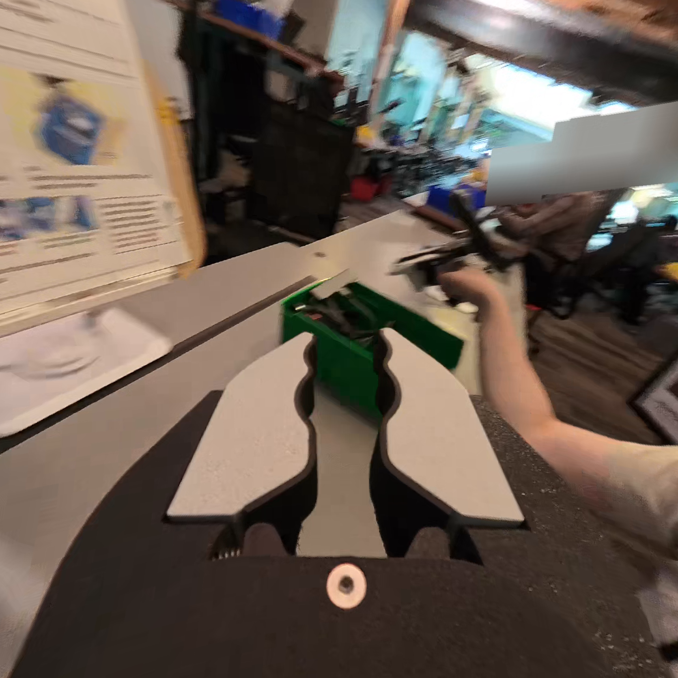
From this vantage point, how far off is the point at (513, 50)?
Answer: 497.6 centimetres
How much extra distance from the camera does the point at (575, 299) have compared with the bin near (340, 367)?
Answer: 148.8 centimetres
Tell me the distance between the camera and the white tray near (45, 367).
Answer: 40.9 centimetres
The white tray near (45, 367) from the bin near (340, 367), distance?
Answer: 37.4 centimetres
